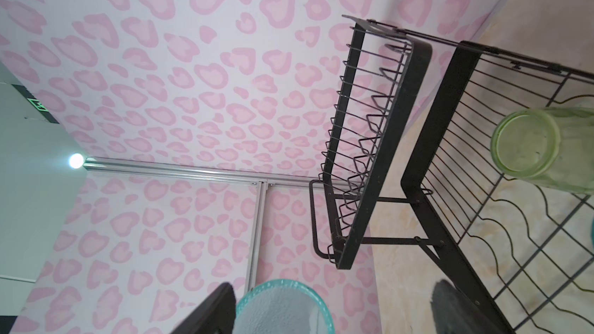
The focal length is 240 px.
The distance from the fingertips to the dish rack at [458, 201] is 41.6 centimeters.
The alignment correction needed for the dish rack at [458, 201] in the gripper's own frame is 23.4 centimeters to the right and 17.0 centimeters down.
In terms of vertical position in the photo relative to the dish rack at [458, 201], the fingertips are further down.
